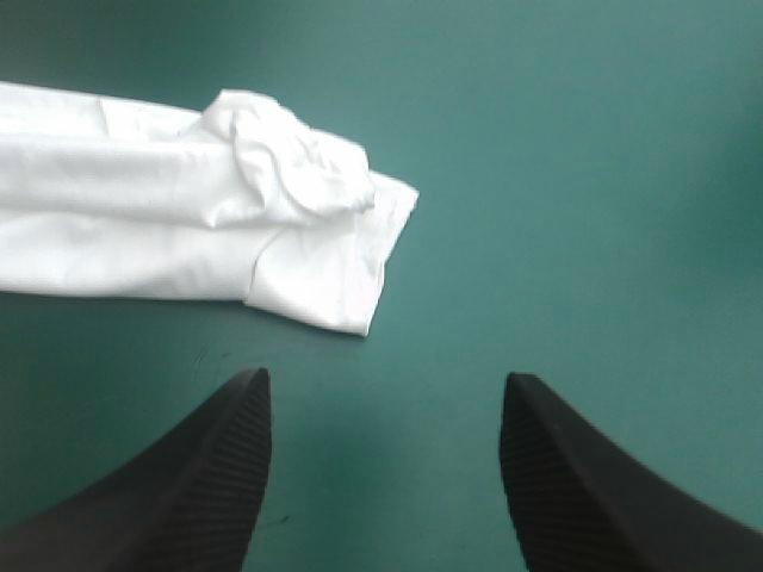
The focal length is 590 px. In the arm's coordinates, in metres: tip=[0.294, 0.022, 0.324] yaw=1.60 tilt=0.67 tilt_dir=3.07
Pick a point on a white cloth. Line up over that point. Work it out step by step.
White cloth: pixel (231, 201)
Spot straight below the gripper: (347, 432)
Offset right in the picture ≈ -0.081 m
Offset up in the picture ≈ 0.144 m
Picture right, in the arm's axes = (cos(yaw), sin(yaw)) = (cos(1.60), sin(1.60)) = (-0.029, 1.000)
Picture up, in the arm's axes = (-sin(yaw), cos(yaw)) = (-1.000, -0.029)
Move = offset right × picture right + offset up × picture up = -0.081 × (-0.029, 1.000) + 0.144 × (-1.000, -0.029) = (-0.142, -0.085) m
New position = tip + move = (0.294, 0.022) + (-0.142, -0.085) = (0.152, -0.063) m
Length of the move = √((-0.142)² + (-0.085)²) = 0.165 m
Lined up already (within 0.02 m)? 0.165 ≥ 0.02, so no
